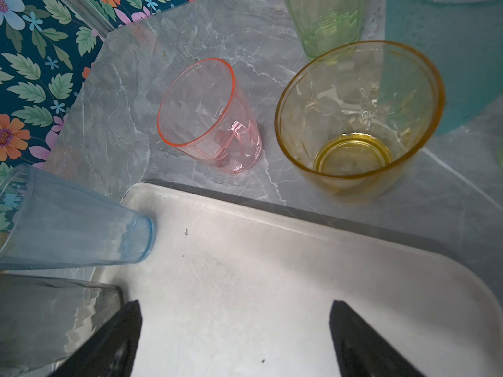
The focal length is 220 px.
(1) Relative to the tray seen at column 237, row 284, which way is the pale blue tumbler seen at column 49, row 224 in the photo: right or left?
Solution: left
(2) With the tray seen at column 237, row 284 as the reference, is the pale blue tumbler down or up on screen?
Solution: up
